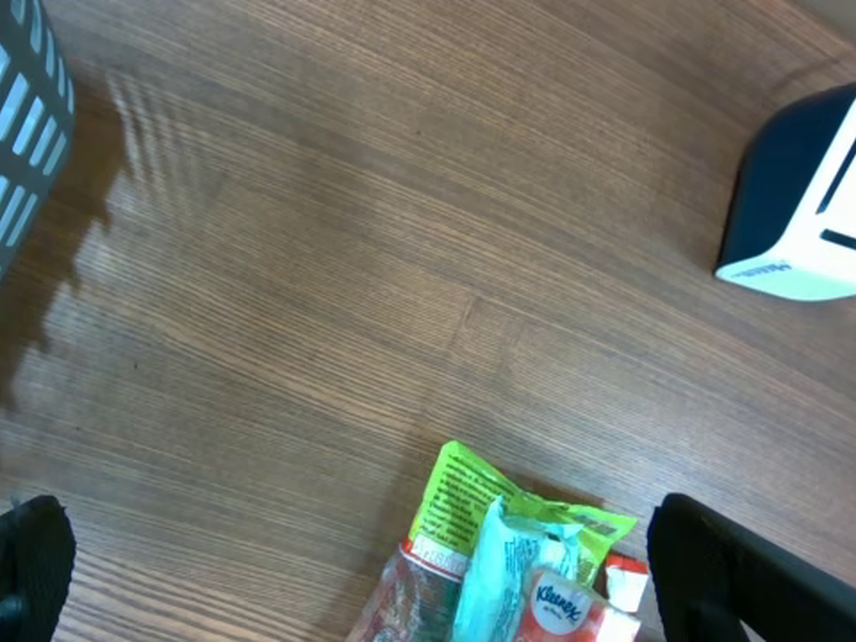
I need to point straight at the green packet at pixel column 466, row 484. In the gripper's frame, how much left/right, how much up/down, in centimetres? 6.0 cm right, 16.1 cm down
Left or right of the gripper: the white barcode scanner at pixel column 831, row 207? right
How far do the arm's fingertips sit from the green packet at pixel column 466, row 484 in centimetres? 25.7 cm
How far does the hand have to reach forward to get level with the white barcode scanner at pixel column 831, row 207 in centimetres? 25.2 cm
